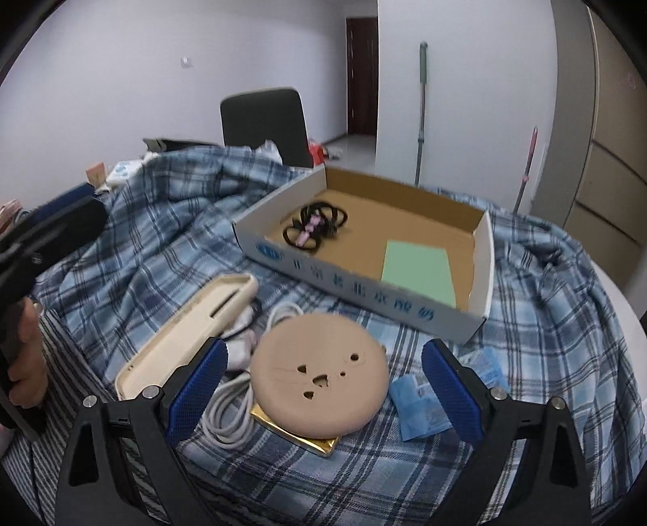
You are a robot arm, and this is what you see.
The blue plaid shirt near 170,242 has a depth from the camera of two hundred eighty millimetres.
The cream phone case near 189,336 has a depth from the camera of one hundred eighty-three millimetres.
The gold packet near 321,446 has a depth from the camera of one hundred twelve millimetres.
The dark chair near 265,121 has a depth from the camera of eight hundred ninety-one millimetres.
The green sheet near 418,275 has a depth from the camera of two hundred twenty-six millimetres.
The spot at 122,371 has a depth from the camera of one hundred forty-nine millimetres.
